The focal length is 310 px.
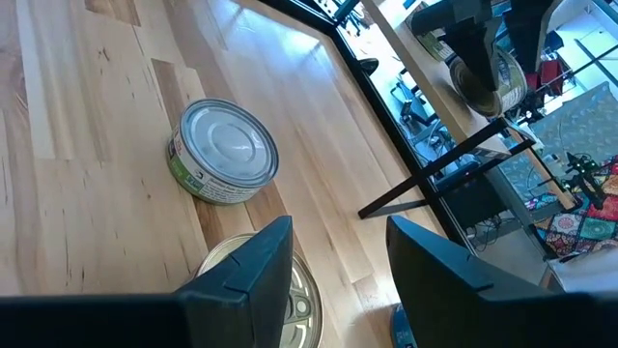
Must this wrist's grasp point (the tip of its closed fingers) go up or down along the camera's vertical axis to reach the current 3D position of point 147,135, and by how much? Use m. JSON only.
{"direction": "up", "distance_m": 0.048}

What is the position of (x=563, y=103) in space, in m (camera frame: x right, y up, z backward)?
(3.050, 0.863, -3.823)

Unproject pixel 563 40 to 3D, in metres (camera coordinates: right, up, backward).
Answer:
(2.975, 1.608, -3.730)

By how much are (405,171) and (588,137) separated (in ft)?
14.707

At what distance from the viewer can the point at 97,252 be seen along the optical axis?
0.575 feet

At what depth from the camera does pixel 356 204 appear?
38.0 centimetres

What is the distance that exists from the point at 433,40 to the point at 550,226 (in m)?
5.256

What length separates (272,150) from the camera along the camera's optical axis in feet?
0.898

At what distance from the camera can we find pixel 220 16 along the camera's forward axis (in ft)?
1.341

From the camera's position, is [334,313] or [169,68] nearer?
[334,313]

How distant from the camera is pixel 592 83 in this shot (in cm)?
366.1

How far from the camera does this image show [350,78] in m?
0.601

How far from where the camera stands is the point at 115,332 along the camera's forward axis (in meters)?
0.036

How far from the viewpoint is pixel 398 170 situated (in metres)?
0.517

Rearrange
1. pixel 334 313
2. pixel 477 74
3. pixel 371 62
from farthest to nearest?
pixel 371 62
pixel 477 74
pixel 334 313

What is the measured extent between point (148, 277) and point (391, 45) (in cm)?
31.8

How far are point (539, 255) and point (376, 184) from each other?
500.2cm

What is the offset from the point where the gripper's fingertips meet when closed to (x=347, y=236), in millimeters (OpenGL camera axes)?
(23, -48, -227)

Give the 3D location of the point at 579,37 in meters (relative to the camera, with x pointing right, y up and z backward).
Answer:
(3.089, 1.600, -3.636)

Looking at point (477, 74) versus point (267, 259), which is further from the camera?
point (477, 74)

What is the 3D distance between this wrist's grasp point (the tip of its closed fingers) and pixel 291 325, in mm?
106

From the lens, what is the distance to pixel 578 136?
377.7 cm

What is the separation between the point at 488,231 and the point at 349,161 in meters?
2.906

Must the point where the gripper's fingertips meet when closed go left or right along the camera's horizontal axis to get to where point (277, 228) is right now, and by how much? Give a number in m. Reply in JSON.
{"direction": "left", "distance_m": 0.022}

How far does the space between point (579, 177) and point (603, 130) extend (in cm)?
137.4

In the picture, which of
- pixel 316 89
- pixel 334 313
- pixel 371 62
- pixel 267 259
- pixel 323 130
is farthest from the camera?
pixel 371 62

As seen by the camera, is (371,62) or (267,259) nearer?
(267,259)
